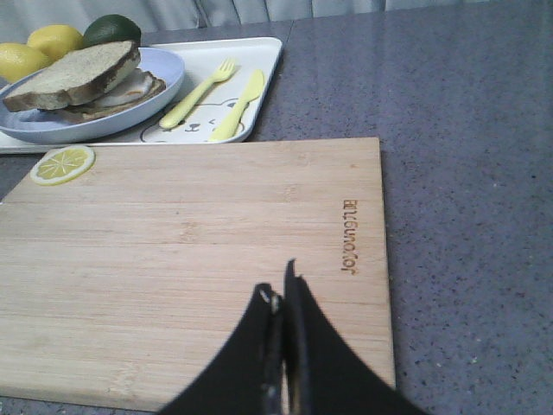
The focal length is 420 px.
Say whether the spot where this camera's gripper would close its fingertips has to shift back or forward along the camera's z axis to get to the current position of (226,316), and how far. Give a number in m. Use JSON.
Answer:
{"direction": "forward", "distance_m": 0.138}

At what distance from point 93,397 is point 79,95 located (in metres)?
0.30

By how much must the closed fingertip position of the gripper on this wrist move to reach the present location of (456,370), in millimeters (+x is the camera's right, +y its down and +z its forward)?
(94, 60, 111)

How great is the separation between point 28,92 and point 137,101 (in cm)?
11.7

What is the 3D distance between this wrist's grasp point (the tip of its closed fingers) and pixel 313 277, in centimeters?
15.2

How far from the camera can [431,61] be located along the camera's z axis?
0.50m

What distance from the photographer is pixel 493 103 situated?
41.7 centimetres

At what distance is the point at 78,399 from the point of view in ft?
0.78

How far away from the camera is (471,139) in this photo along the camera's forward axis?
378mm

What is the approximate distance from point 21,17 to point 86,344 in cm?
73.3

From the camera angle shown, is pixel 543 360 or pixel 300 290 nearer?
pixel 300 290

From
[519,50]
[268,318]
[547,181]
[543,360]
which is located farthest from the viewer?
[519,50]

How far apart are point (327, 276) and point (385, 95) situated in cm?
26.3

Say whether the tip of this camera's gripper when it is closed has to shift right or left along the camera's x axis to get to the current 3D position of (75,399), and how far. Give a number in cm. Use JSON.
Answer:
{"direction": "left", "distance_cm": 11.2}

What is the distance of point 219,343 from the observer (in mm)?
241

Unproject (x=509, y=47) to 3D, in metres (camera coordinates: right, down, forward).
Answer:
(0.275, -0.176, 0.501)

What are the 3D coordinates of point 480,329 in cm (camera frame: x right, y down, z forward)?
(11.7, 7.5, 24.3)

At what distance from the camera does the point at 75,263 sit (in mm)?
305

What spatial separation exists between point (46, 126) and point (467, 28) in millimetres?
529

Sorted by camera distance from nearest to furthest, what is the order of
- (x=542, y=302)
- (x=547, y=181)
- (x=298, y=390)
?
(x=298, y=390)
(x=542, y=302)
(x=547, y=181)

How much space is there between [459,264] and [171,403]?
254mm

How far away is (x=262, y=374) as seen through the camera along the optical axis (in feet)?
0.24

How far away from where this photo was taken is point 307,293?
0.10 meters

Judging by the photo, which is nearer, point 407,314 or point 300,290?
point 300,290

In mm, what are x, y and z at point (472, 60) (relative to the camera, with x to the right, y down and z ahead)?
(226, -156, 490)

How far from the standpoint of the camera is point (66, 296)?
0.929 feet

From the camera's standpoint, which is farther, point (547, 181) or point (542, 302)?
point (547, 181)
